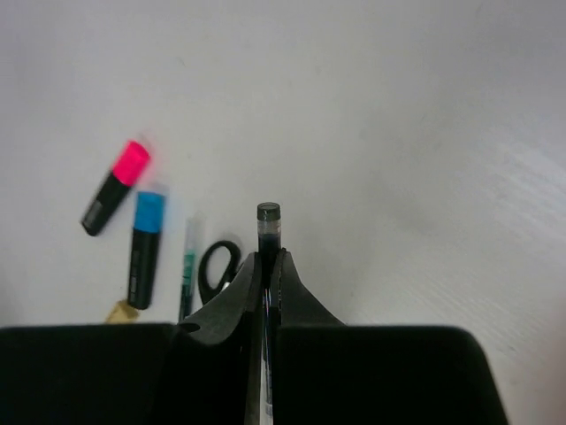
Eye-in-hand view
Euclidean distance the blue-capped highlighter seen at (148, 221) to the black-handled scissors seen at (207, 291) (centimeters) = 7.8
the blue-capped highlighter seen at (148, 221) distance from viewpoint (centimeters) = 29.0
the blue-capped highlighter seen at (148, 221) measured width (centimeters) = 2.2
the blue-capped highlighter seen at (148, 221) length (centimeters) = 10.3
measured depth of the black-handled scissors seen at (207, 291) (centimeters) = 27.4
